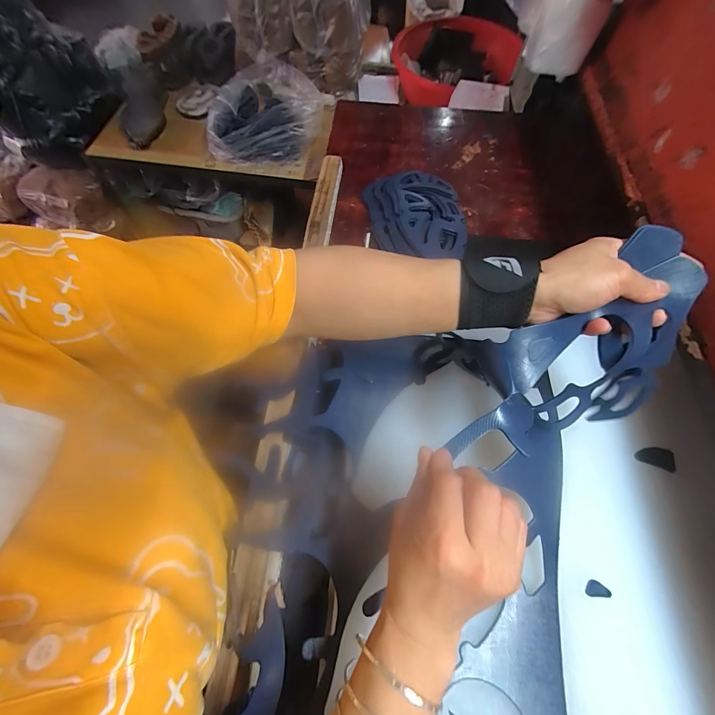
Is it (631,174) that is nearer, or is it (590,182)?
(631,174)

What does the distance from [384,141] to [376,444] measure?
0.593 m

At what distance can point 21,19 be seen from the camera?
0.776 m

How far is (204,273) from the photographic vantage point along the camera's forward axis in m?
0.207

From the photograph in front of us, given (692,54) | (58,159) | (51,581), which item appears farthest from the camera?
(58,159)

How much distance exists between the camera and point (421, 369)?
363mm

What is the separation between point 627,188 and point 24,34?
4.498 ft

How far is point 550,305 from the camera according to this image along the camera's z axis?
225 millimetres

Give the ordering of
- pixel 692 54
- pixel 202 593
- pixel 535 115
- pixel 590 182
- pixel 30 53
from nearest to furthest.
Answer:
pixel 202 593 → pixel 692 54 → pixel 590 182 → pixel 535 115 → pixel 30 53

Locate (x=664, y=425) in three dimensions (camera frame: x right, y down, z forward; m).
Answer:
(0.349, 0.078, 0.350)

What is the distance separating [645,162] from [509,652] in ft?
1.880

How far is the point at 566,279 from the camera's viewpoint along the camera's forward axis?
214 millimetres

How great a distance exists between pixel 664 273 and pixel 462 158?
49.3cm

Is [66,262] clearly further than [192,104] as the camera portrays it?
No

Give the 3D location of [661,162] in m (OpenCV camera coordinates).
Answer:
(0.378, -0.242, 0.383)

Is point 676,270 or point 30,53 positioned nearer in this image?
point 676,270

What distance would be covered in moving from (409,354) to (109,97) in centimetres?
138.6

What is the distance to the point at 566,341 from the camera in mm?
234

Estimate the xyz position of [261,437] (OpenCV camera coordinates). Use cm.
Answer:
(-11.2, 9.4, 36.0)

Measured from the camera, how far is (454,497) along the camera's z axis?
0.183m

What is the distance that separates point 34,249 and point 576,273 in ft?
1.072

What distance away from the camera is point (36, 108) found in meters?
0.842

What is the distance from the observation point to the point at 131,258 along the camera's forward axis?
19.0cm
